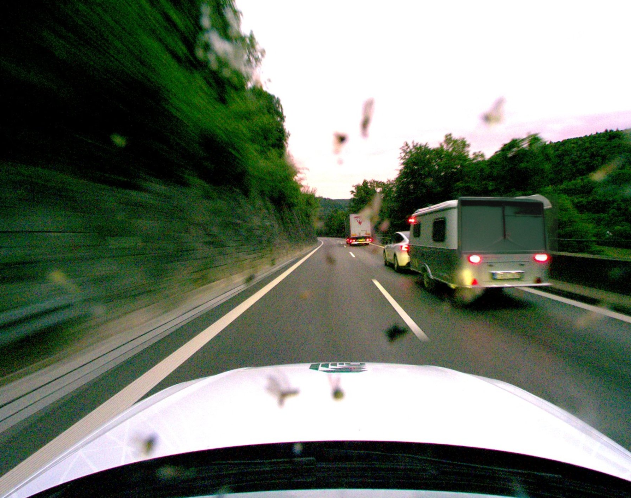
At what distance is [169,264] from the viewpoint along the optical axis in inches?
311

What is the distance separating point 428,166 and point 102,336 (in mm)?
63989

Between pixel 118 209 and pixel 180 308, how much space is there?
7.75 ft

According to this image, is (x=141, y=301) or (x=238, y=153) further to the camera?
(x=238, y=153)

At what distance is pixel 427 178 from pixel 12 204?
2799 inches

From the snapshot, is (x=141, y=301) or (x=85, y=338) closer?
(x=85, y=338)

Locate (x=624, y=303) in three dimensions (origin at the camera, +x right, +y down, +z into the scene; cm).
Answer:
(566, 98, 602)

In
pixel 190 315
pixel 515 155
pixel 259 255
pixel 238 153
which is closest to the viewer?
pixel 190 315

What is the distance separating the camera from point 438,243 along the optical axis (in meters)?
7.49

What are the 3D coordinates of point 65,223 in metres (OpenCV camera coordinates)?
(-3.72, -0.38, 5.32)

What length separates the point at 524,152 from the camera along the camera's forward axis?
4443 cm

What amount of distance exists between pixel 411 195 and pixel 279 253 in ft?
148

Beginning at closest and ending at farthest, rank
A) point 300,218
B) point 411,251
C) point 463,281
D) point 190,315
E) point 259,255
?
point 463,281, point 190,315, point 411,251, point 259,255, point 300,218

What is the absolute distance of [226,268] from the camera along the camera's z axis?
1143 centimetres

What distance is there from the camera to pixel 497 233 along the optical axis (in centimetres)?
587

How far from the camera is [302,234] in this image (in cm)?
4161

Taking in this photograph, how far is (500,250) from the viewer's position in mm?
5615

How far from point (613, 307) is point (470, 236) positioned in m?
3.04

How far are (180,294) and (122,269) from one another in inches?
73.2

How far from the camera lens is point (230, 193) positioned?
49.2 feet

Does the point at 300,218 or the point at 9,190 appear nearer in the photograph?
the point at 9,190

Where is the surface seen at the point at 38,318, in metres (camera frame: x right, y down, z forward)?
(-3.25, 0.80, 4.27)

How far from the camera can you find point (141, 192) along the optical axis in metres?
7.82
